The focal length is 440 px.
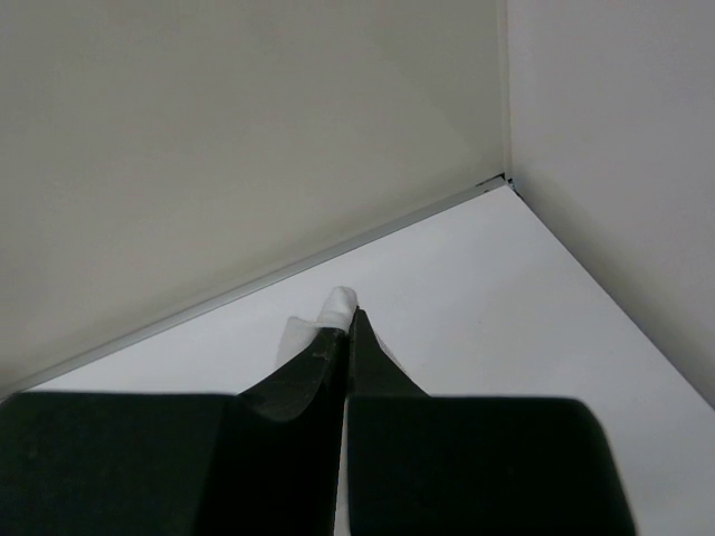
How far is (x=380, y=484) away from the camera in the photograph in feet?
0.10

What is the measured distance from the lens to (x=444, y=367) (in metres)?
0.54

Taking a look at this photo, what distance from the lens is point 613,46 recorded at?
1.314ft

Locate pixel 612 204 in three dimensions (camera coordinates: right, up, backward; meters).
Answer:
(0.284, 0.069, -0.504)

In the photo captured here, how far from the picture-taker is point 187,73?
482 mm

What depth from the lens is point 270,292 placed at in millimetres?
692

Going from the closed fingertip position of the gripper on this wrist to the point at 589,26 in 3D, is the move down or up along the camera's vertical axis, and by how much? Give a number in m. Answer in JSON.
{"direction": "up", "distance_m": 0.250}

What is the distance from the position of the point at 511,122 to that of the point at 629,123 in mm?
254

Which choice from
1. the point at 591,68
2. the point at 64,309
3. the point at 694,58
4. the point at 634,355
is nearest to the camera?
the point at 694,58

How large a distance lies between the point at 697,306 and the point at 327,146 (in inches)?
18.40

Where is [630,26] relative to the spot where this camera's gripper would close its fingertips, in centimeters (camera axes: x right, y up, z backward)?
(23.3, 22.5, -22.5)

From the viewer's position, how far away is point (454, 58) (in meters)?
0.57

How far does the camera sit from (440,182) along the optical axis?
2.330ft

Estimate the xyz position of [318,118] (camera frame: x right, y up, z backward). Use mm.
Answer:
(-63, 189, -568)

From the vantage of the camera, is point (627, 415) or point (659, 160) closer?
point (659, 160)

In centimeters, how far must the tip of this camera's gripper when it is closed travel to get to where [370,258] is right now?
53.4

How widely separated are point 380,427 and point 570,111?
1.850ft

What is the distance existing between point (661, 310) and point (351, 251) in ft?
1.39

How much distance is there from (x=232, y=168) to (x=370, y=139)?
191 mm

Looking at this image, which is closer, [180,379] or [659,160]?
[659,160]

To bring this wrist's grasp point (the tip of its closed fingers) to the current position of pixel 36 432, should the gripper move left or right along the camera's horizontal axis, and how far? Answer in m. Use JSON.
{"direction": "left", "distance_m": 0.019}

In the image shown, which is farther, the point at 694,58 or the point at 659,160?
the point at 659,160

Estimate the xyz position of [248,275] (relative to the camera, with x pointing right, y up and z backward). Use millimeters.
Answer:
(-195, -17, -720)

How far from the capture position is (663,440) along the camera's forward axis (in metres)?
0.43

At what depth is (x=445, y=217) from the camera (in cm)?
69.7

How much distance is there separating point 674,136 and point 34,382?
925mm

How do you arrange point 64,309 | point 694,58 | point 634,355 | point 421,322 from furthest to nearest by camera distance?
point 64,309 > point 421,322 > point 634,355 > point 694,58
